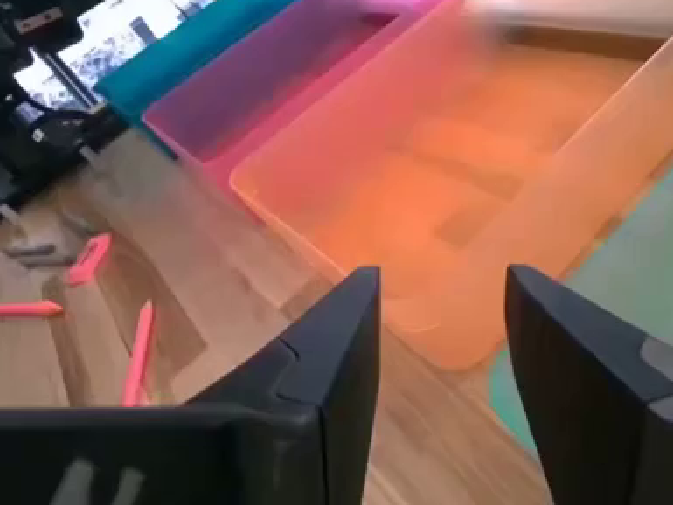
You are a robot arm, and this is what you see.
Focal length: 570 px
The orange bin @ (460, 166) lies to the gripper's right.
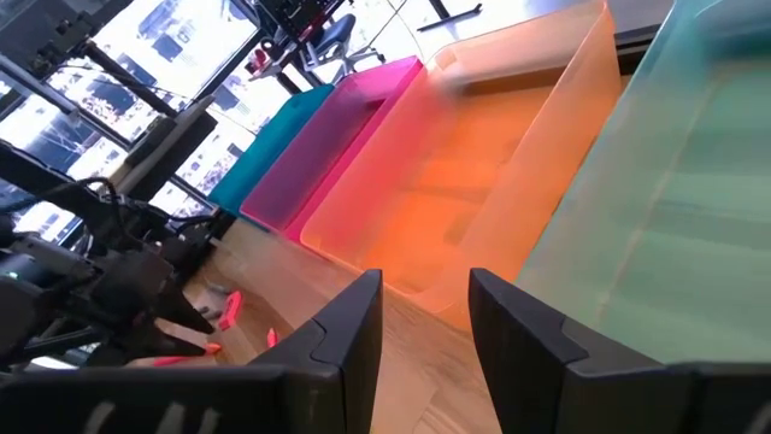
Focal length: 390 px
The orange bin @ (437, 209) lies to the gripper's right.
